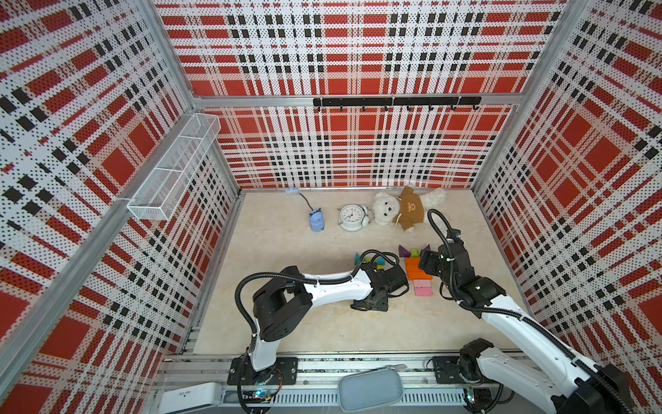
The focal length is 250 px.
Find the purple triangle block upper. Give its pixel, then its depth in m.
(402, 253), 0.987 m
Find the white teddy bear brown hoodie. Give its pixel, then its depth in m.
(408, 209), 1.055 m
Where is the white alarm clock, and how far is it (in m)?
(353, 217), 1.070 m
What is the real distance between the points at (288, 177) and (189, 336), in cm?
75.1
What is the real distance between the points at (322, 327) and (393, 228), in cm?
48.3
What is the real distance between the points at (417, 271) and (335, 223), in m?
0.40
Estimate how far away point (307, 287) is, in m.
0.49
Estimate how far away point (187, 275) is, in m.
0.90
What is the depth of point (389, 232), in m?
1.08
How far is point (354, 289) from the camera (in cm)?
55.9
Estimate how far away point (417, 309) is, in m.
0.87
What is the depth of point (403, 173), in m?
1.24
